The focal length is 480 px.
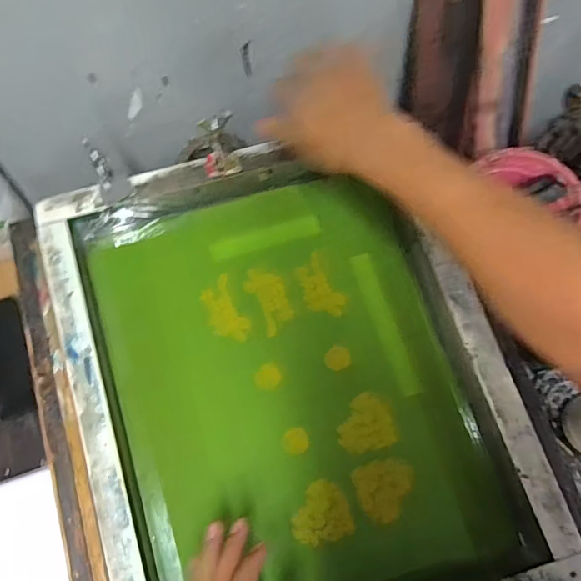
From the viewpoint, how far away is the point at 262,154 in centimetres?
53.5

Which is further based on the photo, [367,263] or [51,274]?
[367,263]

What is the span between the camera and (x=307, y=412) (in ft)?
1.591

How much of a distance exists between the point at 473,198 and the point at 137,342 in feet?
1.124

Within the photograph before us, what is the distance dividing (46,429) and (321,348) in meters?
0.297

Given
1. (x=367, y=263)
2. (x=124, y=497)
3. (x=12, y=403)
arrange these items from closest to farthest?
(x=124, y=497) < (x=367, y=263) < (x=12, y=403)

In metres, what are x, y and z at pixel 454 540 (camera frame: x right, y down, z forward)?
(0.155, 0.239, 0.442)

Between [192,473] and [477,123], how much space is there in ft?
1.891

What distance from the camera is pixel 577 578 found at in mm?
407

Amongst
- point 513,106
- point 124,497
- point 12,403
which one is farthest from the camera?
point 513,106

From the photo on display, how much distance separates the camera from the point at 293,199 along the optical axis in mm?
570

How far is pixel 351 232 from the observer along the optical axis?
557mm

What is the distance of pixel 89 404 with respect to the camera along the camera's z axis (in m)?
0.424

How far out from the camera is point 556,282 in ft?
1.013

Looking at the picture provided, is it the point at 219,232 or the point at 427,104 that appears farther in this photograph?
the point at 427,104

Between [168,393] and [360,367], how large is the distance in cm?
20.2

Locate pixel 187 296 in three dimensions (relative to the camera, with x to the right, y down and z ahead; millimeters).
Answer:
(-114, 9, 520)

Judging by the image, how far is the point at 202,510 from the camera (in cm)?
43.4

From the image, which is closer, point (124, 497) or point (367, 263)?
point (124, 497)

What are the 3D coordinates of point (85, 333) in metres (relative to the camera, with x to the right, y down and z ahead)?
(-0.203, 0.044, 0.454)

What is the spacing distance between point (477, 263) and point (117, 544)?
369 millimetres

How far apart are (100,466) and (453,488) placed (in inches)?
13.44

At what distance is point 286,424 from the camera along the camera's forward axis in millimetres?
479
